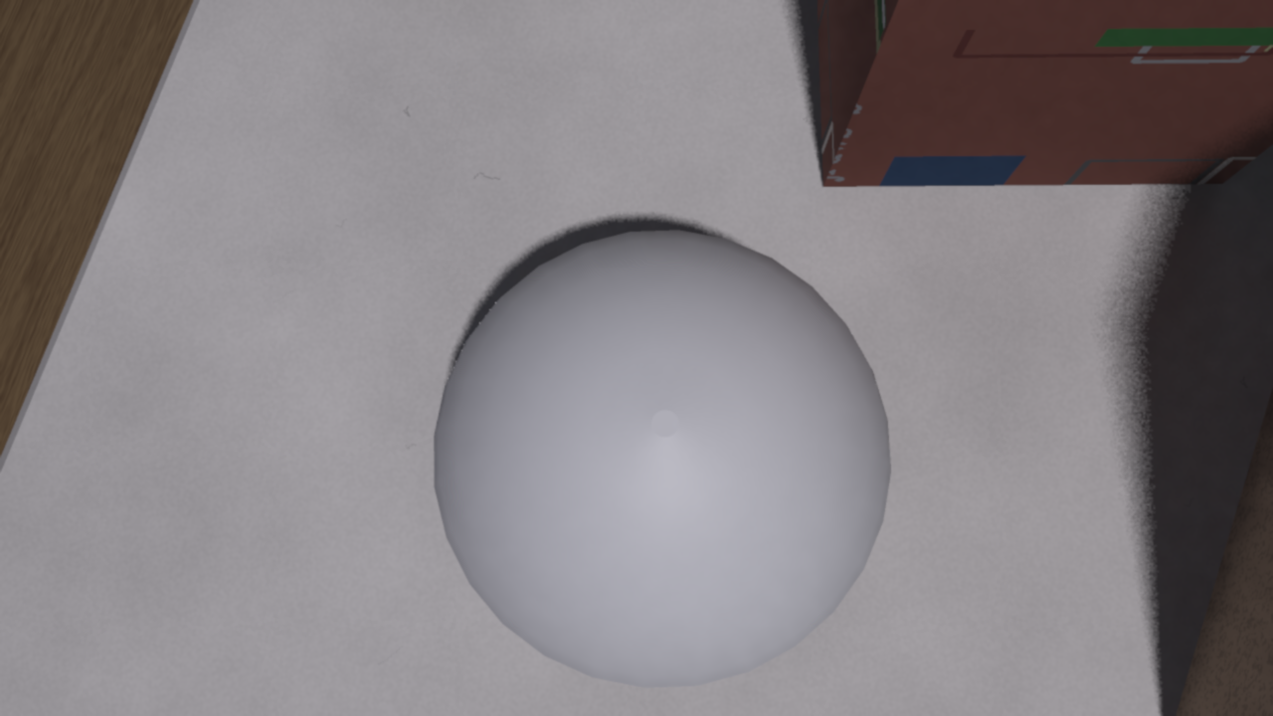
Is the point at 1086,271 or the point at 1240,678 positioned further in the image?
the point at 1086,271

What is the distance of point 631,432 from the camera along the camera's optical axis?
0.600 feet

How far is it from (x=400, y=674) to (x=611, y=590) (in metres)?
0.07

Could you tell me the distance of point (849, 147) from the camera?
237 mm

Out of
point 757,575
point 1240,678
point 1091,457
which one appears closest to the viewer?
point 757,575

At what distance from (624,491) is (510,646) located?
71 millimetres

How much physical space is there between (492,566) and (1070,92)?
0.354 ft

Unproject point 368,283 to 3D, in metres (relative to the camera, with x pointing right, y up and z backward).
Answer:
(-0.047, 0.013, -0.255)

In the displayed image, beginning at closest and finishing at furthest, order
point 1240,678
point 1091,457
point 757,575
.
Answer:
point 757,575 → point 1240,678 → point 1091,457

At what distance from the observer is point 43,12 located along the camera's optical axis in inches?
48.24

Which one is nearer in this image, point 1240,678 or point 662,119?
point 1240,678

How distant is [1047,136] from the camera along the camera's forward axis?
0.762 feet

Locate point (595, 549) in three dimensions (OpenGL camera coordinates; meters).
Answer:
(-0.005, -0.024, -0.185)

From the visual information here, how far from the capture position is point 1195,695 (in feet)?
0.77

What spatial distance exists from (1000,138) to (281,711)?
150 millimetres

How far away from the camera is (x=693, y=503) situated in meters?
0.18

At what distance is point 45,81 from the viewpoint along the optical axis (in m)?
1.21

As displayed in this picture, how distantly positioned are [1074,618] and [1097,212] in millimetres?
71

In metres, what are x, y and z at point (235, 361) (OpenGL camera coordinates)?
(-0.069, -0.001, -0.252)

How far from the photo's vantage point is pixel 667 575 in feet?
0.61

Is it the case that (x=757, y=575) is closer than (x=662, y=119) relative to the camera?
Yes

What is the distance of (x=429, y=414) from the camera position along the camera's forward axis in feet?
0.82

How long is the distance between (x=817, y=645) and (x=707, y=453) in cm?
7.3
